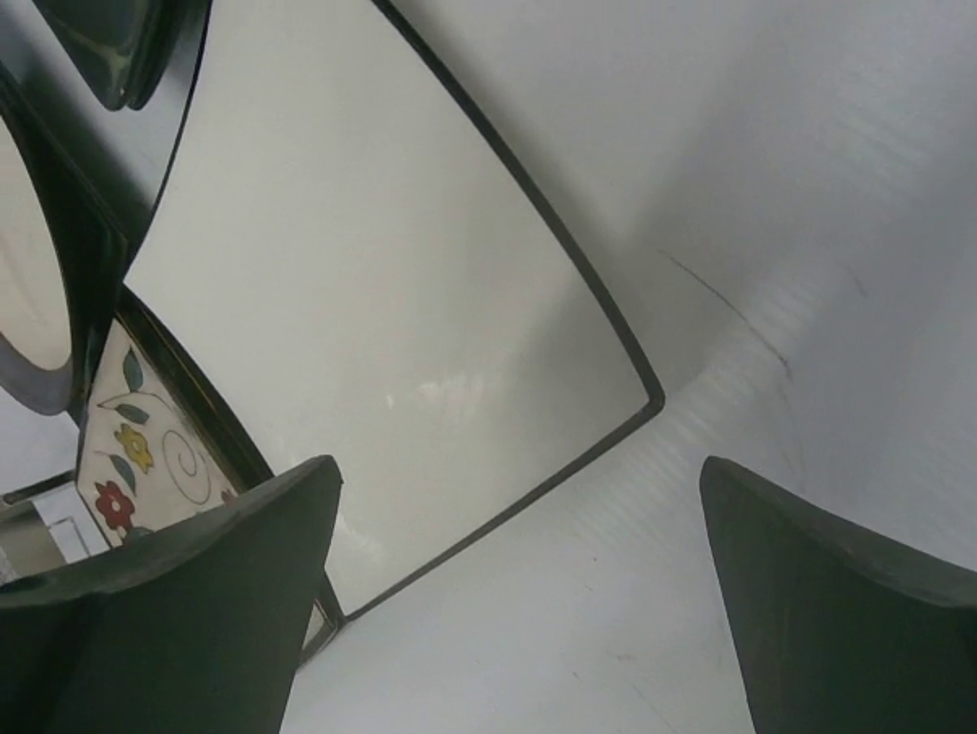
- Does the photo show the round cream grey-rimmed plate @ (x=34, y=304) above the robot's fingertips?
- Yes
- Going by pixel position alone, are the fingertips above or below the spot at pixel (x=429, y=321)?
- Below
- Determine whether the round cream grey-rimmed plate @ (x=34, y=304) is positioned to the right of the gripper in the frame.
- No
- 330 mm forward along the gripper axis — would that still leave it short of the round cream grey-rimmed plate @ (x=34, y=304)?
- No
